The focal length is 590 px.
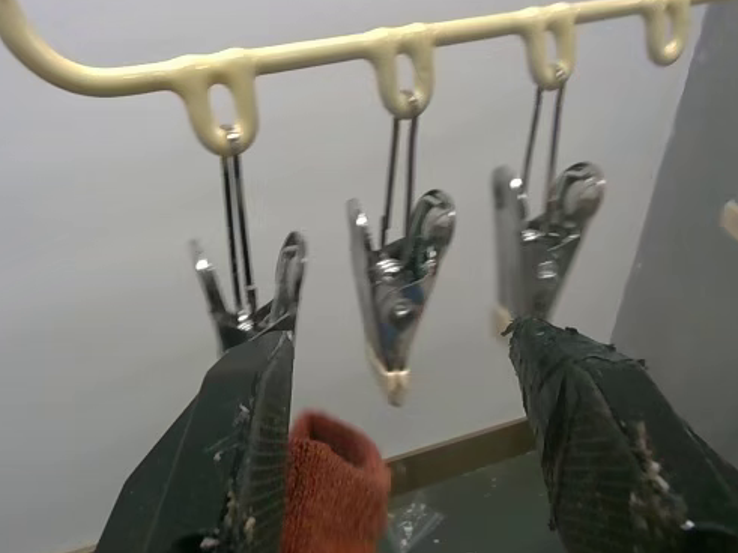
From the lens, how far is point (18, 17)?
139 mm

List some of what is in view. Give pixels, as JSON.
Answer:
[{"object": "rust red sock", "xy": [326, 541]}]

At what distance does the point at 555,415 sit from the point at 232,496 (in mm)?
46

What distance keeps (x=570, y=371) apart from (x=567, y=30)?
6.71 inches

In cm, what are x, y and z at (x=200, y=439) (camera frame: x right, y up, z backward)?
(-2.0, -1.9, -6.8)

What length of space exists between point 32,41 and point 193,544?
13.5cm

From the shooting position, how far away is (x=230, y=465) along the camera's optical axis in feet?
0.212

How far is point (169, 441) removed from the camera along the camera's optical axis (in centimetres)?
7.0

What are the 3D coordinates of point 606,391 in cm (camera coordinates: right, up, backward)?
(3.0, -1.4, -7.4)

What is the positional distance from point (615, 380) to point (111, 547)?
0.062 metres

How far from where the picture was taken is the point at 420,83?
20.7 cm

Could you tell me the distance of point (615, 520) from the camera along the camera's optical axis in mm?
67

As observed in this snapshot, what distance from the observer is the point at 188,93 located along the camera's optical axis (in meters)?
0.171

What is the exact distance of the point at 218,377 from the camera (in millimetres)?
79

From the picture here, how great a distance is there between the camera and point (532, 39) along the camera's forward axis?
211mm
